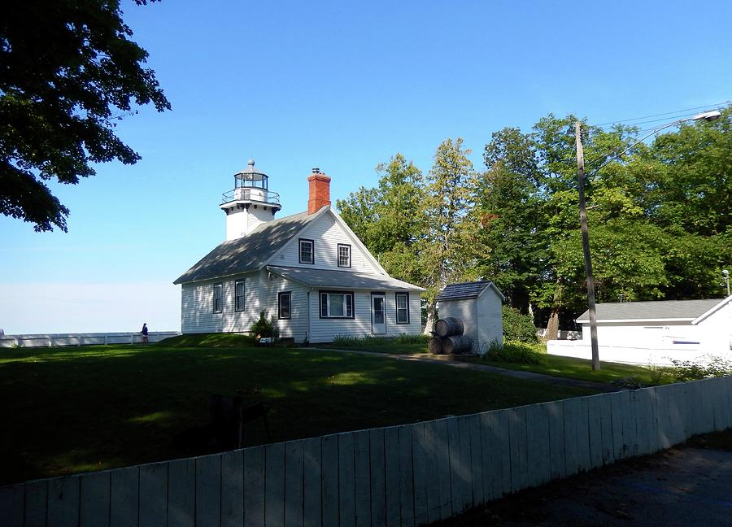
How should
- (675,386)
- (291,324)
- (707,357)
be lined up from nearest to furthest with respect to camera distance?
1. (675,386)
2. (707,357)
3. (291,324)

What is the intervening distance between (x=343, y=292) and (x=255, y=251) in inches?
262

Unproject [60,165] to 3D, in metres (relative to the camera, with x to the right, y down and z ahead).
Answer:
(-7.51, -2.41, 13.85)

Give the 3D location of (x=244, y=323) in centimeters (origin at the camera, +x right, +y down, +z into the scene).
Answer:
(-667, 328, 3091)

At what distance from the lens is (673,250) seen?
3859 centimetres

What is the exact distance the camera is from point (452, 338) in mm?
20219

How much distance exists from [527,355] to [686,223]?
3041 centimetres

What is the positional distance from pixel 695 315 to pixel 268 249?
23089mm

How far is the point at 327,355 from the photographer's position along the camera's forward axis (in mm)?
18156

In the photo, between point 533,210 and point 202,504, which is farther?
point 533,210

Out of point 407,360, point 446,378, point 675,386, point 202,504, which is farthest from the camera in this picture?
point 407,360

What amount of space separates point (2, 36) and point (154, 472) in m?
9.84

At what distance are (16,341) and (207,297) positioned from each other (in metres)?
10.5

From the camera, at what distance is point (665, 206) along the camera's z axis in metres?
41.4

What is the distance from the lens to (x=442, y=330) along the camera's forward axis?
67.7ft

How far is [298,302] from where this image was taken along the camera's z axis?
2783 centimetres

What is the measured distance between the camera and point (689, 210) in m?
41.2

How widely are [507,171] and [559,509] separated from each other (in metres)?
44.1

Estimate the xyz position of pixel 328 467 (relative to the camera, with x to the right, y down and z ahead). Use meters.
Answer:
(-0.36, 1.97, 5.46)

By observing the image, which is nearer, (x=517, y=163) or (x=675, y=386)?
(x=675, y=386)

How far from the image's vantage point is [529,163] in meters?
49.0

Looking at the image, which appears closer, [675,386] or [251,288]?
[675,386]

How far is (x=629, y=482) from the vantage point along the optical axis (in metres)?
8.20
